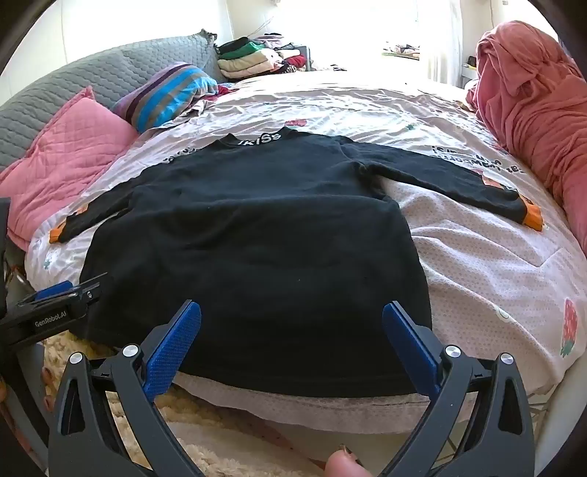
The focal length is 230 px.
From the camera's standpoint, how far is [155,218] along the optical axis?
0.263 metres

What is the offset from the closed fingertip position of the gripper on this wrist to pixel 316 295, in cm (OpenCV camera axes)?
(1.9, 0.7, 4.8)

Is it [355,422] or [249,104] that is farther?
[249,104]

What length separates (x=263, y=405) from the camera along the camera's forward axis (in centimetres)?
15.3

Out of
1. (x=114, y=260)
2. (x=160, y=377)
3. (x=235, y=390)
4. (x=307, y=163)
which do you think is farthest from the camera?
(x=307, y=163)

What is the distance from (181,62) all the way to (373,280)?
1.426m

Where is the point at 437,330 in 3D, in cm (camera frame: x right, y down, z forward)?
(11.8, 7.2, 14.4)

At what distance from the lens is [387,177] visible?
0.278 m

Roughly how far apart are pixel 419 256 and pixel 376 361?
105 mm

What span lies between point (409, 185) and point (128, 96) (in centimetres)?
116.8

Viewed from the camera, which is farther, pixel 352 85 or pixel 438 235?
pixel 352 85

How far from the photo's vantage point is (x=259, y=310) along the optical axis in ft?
0.581

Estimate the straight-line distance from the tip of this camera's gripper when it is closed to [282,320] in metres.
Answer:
0.049

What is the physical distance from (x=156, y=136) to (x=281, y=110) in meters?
0.464

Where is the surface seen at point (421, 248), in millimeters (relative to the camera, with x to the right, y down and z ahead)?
(125, 7, 190)

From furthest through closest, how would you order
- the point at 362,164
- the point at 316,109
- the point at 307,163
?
1. the point at 316,109
2. the point at 307,163
3. the point at 362,164

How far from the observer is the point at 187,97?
0.781 metres

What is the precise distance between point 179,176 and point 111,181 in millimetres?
316

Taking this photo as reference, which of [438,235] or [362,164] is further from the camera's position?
[362,164]

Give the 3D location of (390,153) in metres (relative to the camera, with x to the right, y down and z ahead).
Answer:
(0.173, -0.152, 0.346)

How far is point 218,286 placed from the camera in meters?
0.196

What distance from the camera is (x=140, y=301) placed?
0.630ft

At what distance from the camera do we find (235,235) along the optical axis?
229mm

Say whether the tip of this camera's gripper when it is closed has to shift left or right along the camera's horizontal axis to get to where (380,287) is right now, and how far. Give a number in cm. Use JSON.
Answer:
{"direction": "right", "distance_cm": 7.0}

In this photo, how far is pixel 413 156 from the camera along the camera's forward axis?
340 mm

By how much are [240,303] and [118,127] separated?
943 millimetres

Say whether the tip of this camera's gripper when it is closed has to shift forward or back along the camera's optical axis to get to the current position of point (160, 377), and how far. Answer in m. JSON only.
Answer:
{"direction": "back", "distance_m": 0.067}
